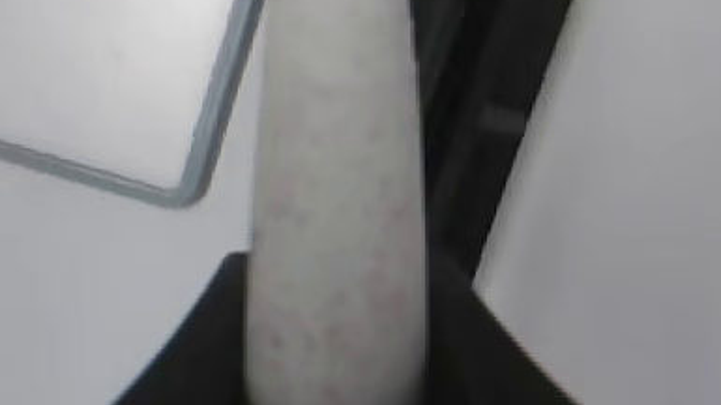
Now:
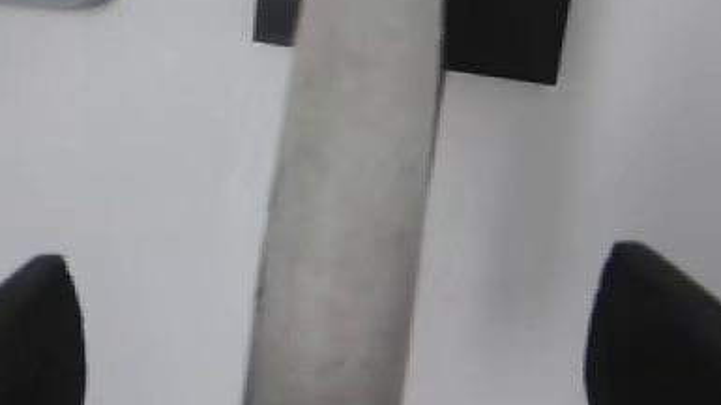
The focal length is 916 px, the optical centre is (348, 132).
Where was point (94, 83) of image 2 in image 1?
[165, 257]
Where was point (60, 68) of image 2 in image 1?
[145, 244]
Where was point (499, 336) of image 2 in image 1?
out of view
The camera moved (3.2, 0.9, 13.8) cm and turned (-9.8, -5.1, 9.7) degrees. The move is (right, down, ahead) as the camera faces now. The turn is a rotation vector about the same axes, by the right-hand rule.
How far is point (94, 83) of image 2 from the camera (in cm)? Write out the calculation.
Match in image 1: (165, 257)
Lens distortion: small
Without the rotation = (165, 257) rotated by (9.8, 5.1, -9.7) degrees = (260, 121)
Parallax in x = 260 − 94 = 166 px
Pixels from centre = 260 − 348 = -88 px
Depth = (focal length × move right − pixels from centre × move ahead) ÷ parallax = (916 × 3.2 − (-88) × 13.8) ÷ 166 = (2931.2 − (-1214.4)) ÷ 166 = 4145.6 ÷ 166 = 25.0 cm
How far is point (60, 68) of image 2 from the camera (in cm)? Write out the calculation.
Match in image 1: (145, 244)
Lens distortion: small
Without the rotation = (145, 244) rotated by (9.8, 5.1, -9.7) degrees = (238, 112)
Parallax in x = 238 − 60 = 178 px
Pixels from centre = 238 − 348 = -110 px
Depth = (focal length × move right − pixels from centre × move ahead) ÷ parallax = (916 × 3.2 − (-110) × 13.8) ÷ 178 = (2931.2 − (-1518)) ÷ 178 = 4449.2 ÷ 178 = 25.0 cm
